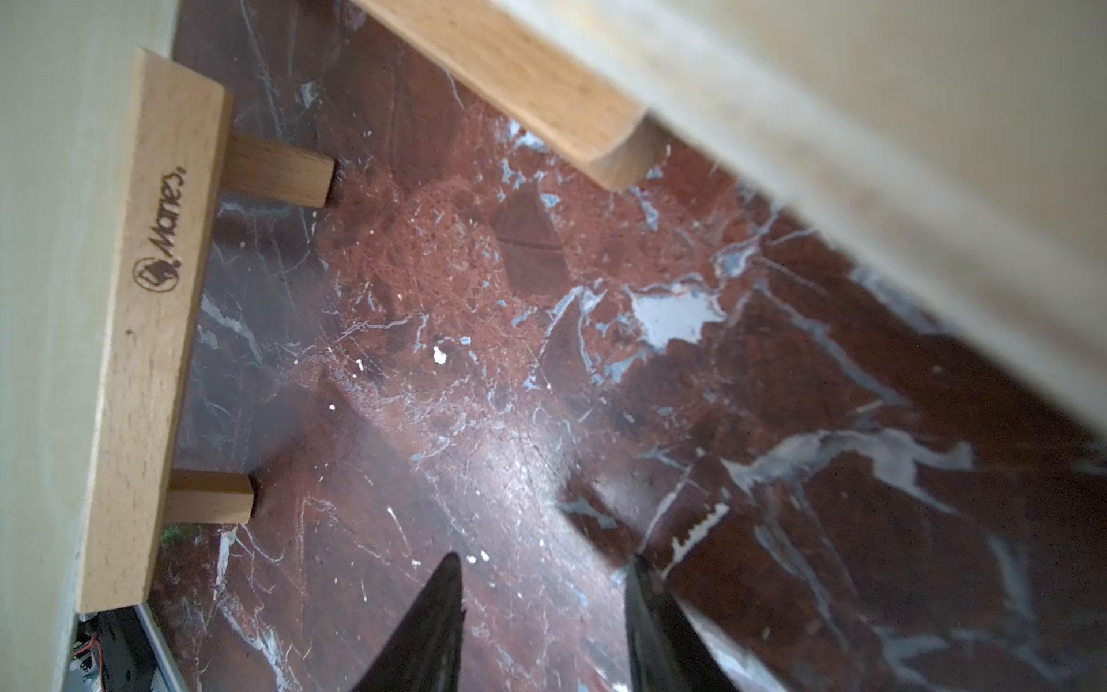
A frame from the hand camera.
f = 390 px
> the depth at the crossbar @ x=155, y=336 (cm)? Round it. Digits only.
13
